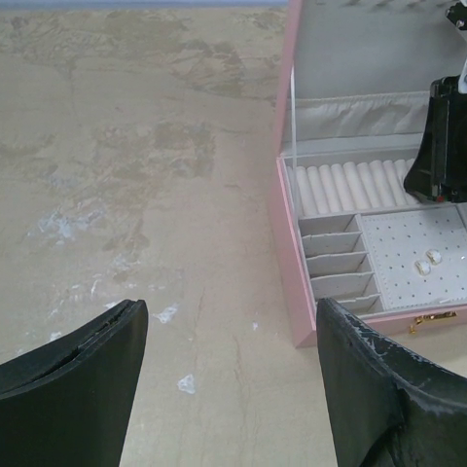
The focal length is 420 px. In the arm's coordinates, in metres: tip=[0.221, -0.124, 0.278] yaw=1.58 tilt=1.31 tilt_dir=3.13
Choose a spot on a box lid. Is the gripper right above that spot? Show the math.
Box lid: at (371, 51)
Spot straight below the gripper: (217, 398)
Offset right in the picture: about 0.115 m
Offset up in the picture: about 0.258 m
Picture right, in the arm's axes = (cos(yaw), sin(yaw)) = (cos(1.58), sin(1.58)) = (-0.009, 1.000)
Picture up, in the arm's axes = (-sin(yaw), cos(yaw)) = (-1.000, -0.009)
Move = offset right * picture right + offset up * picture up = 0.115 * (-0.009, 1.000) + 0.258 * (-1.000, -0.009) = (-0.259, 0.113) m
Target = tip + move = (0.221, -0.124) + (-0.259, 0.113) = (-0.038, -0.011) m
Distance to move = sqrt((-0.259)^2 + 0.113^2) = 0.283 m
Lined up (within 0.02 m)? 0.283 >= 0.02, so no
